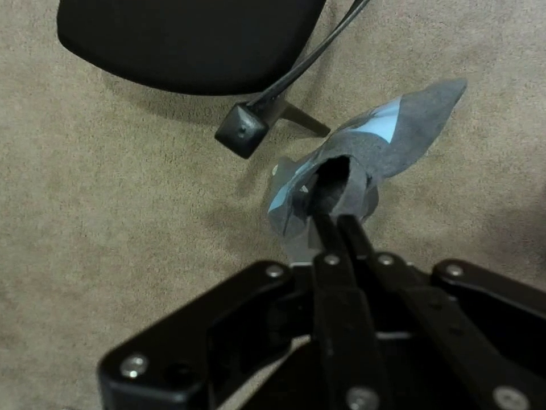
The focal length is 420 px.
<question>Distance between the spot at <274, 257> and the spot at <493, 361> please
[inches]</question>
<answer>44.9 inches</answer>
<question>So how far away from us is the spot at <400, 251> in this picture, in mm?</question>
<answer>1122 millimetres</answer>
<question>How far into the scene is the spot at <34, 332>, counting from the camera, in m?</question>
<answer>1.466 metres</answer>
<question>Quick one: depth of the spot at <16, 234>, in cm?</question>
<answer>141.3 centimetres</answer>
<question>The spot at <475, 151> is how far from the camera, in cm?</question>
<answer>104.6 centimetres</answer>
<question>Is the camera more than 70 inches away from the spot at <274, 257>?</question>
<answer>no</answer>
